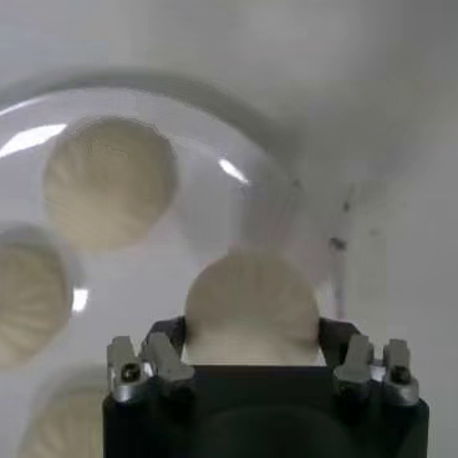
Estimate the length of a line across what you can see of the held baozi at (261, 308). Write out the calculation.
True span ≈ 7.3 cm
Opposite edges: (186, 308), (317, 308)
Span in the image = 317 - 186 = 131 px
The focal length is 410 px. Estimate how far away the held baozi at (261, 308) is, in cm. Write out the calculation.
Depth = focal length × true span / span in the image = 410 × 7.3 / 131 = 22.8 cm
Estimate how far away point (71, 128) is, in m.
0.290
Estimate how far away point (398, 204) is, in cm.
34.8
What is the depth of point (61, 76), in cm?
30.5
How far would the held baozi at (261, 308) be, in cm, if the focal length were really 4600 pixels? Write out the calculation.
Depth = focal length × true span / span in the image = 4600 × 7.3 / 131 = 256.3 cm
